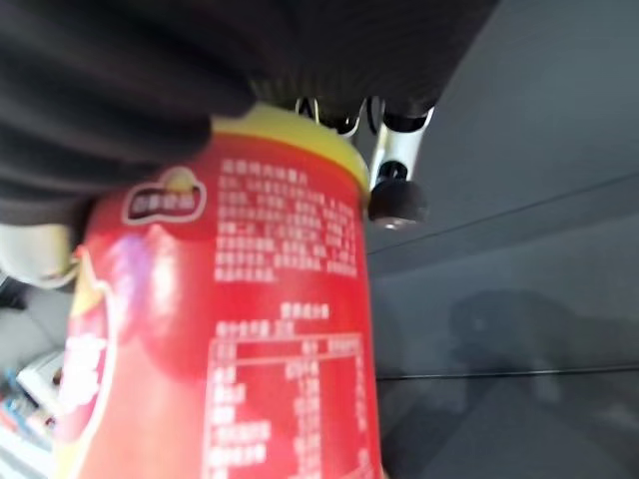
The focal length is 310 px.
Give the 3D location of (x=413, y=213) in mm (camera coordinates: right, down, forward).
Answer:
(35, -13, 101)

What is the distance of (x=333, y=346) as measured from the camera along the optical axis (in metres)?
0.065

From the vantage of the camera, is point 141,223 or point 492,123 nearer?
point 141,223

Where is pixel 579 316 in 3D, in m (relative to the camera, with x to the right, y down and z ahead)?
(0.278, 0.063, 0.319)

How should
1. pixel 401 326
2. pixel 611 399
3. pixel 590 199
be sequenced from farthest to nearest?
pixel 401 326 > pixel 611 399 > pixel 590 199

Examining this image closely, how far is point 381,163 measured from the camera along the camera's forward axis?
0.380ft

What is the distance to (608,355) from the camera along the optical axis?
0.317 m

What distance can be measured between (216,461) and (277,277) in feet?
0.105

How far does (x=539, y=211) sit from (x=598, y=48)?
134 mm

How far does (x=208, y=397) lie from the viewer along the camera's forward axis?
0.053 meters

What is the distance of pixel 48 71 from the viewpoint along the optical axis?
0.042 m

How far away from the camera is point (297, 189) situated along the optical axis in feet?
0.218

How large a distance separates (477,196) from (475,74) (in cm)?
11.3

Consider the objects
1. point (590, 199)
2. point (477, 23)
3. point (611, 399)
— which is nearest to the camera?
point (477, 23)

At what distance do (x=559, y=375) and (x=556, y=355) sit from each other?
2.7 centimetres

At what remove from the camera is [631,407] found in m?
0.297

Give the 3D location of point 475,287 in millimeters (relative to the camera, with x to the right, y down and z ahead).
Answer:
(197, 38, 363)

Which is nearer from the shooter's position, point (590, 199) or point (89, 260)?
point (89, 260)

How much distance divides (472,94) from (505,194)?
0.329ft

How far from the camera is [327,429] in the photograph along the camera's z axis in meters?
0.060

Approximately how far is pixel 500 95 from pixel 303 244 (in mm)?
315

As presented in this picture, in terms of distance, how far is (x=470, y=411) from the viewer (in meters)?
0.391

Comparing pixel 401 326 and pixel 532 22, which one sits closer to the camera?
pixel 532 22
